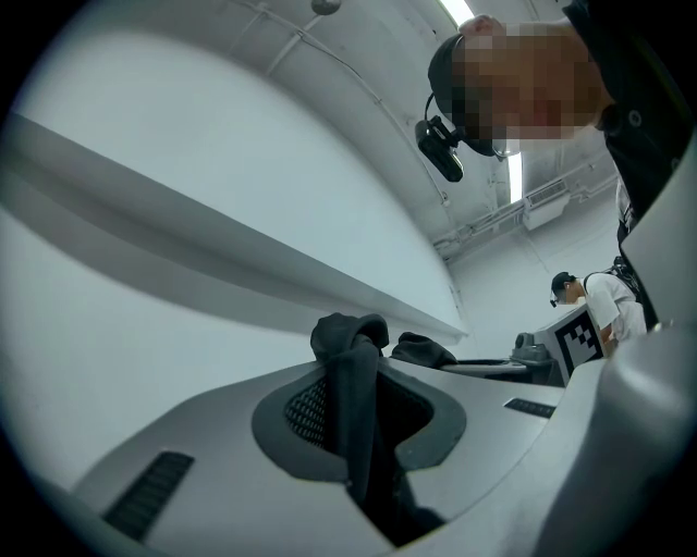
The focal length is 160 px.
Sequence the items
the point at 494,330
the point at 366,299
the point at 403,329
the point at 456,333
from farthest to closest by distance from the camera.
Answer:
the point at 494,330 → the point at 456,333 → the point at 403,329 → the point at 366,299

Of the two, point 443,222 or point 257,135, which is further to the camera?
point 443,222

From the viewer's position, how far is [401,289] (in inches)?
27.74

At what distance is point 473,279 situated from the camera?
2.615 meters

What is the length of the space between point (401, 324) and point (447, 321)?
0.609 metres

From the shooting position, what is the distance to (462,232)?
7.780 feet

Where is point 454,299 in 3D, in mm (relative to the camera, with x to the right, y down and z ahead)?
(1513, 314, 2119)

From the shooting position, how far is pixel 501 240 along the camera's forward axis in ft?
7.859

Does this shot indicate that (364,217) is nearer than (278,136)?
No

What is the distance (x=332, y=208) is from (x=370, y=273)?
0.255m

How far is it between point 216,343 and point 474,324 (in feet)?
10.625

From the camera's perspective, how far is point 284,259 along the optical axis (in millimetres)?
363

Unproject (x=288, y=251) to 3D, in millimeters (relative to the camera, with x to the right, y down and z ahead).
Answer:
(-133, -57, 340)

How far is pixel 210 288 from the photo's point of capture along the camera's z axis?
0.307 metres

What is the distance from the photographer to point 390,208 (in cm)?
119.0

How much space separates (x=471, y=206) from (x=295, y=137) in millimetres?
2531

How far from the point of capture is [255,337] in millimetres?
349

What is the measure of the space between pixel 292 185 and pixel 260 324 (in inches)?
15.03

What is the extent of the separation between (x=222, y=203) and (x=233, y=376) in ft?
1.139

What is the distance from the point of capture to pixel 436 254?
2362mm

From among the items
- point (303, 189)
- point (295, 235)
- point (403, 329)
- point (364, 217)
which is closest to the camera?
point (295, 235)

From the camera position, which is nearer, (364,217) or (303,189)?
(303,189)

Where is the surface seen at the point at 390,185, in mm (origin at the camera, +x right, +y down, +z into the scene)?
(472, -1070, 1719)
